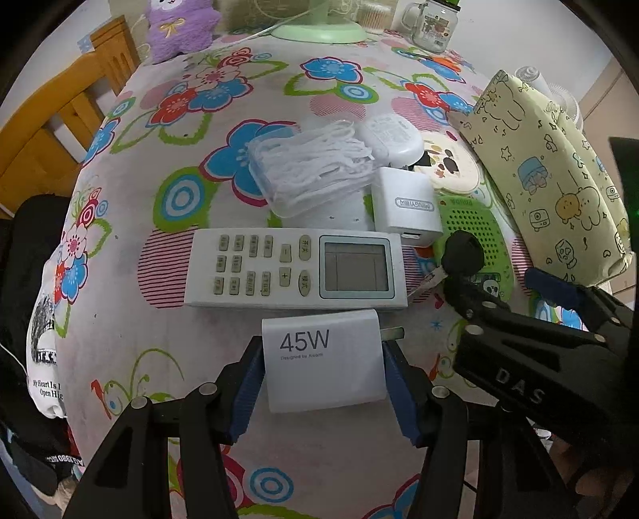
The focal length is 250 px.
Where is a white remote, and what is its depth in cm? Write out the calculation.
Position in the image: (329, 269)
Edges: (295, 308), (297, 228)
Apparent span = √((297 − 295)² + (308 − 228)²) = 80 px
Actual span ≈ 4.3 cm
Distance from the camera = focal length × actual span / apparent span = 250 × 4.3 / 80 = 13.4 cm
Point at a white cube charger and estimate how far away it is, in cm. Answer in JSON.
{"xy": [404, 202], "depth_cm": 13.7}
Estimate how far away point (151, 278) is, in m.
0.134
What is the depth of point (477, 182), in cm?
17.3
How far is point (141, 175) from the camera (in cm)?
15.5
